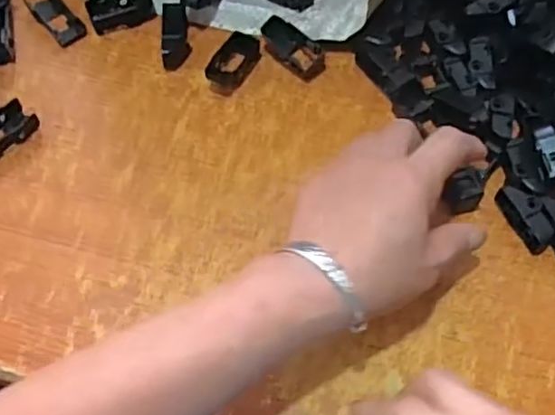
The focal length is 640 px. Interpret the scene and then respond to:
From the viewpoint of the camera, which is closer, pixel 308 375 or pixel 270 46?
pixel 308 375

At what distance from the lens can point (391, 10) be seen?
0.499m

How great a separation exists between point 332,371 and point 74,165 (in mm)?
226

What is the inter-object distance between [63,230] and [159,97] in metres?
0.124

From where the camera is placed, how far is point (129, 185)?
0.439 meters

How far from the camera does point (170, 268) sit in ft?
1.342

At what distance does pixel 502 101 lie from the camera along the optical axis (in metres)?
0.455

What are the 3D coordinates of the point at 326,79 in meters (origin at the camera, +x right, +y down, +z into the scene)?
(0.037, -0.097, 0.487)

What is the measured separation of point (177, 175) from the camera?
0.444 metres

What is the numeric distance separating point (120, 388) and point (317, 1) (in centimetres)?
35.2

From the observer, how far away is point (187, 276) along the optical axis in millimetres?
408

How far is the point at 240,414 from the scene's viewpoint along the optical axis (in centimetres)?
36.5

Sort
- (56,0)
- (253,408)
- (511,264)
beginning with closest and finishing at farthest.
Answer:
1. (253,408)
2. (511,264)
3. (56,0)

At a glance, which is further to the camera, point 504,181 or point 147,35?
point 147,35

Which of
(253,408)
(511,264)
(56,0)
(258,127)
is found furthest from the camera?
(56,0)

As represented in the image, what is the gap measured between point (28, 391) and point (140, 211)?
0.178 meters

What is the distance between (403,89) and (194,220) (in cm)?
17.9

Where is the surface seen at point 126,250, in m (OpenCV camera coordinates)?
(-0.098, 0.028, 0.415)

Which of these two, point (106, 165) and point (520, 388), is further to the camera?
point (106, 165)

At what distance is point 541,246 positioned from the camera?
404mm

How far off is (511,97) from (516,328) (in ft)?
0.550

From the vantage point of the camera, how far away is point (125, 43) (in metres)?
0.504

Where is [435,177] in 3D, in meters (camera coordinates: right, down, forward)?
(0.084, -0.016, 0.339)
